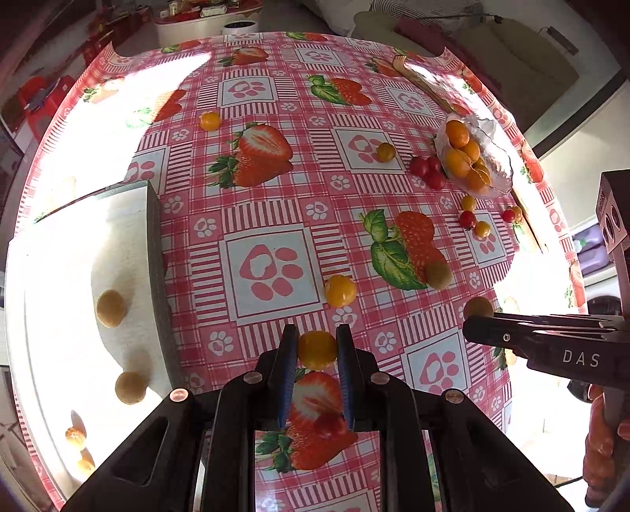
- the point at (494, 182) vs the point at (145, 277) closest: point at (145, 277)
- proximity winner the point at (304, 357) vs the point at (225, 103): point at (304, 357)
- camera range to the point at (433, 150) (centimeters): 27.0
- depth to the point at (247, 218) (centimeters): 18.9
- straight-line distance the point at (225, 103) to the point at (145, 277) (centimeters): 21.6
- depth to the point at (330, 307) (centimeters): 18.5
